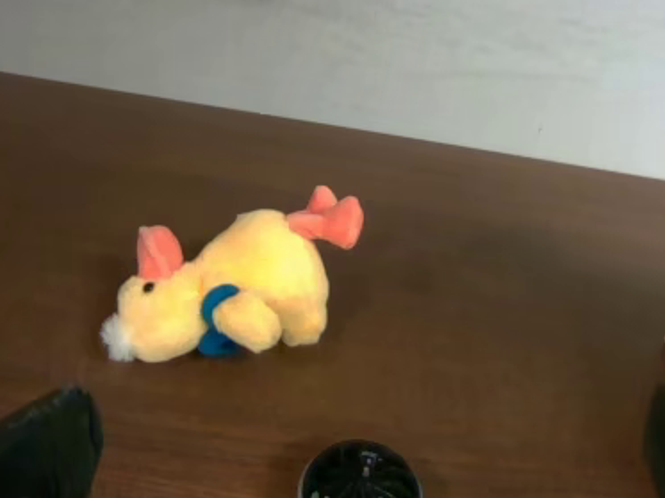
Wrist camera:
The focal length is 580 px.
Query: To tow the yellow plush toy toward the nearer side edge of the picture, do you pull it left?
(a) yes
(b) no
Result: (a)
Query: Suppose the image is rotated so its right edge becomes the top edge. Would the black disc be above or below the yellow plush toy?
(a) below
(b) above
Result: (b)
